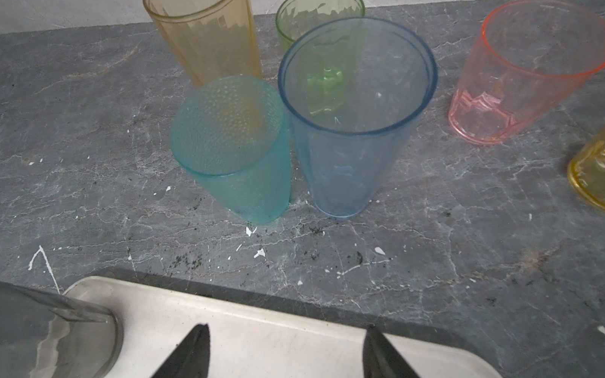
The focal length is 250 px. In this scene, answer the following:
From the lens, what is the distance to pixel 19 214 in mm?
284

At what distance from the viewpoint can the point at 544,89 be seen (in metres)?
0.20

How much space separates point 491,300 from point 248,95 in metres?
0.24

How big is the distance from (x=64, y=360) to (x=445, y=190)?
33.3 centimetres

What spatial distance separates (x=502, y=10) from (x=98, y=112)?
1.550 ft

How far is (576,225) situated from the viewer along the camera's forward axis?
234 millimetres

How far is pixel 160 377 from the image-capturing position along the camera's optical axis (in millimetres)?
65

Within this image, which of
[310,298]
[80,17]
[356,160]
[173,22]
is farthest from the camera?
[80,17]

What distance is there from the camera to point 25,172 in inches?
12.21

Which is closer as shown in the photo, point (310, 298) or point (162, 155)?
point (310, 298)

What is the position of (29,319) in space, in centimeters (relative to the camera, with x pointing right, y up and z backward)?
(-16.5, -7.4, -14.0)

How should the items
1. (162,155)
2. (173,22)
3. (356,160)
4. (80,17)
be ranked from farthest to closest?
(80,17) > (162,155) > (173,22) > (356,160)

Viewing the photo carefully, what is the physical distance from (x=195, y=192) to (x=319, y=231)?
0.14 meters

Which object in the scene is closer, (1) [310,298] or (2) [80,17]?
(1) [310,298]

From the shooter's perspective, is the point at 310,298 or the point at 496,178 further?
the point at 496,178

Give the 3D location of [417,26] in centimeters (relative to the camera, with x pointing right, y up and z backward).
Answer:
(15.4, 20.7, -35.8)

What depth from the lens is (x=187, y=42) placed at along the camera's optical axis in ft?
0.63

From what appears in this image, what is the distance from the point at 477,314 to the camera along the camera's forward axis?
21.0 centimetres

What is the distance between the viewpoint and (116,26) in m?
0.43

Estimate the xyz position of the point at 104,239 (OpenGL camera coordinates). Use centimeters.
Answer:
(-21.7, -5.2, -26.1)

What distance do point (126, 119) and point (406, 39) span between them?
35.3cm

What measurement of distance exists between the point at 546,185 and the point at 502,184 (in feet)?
0.12

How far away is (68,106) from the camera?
355mm
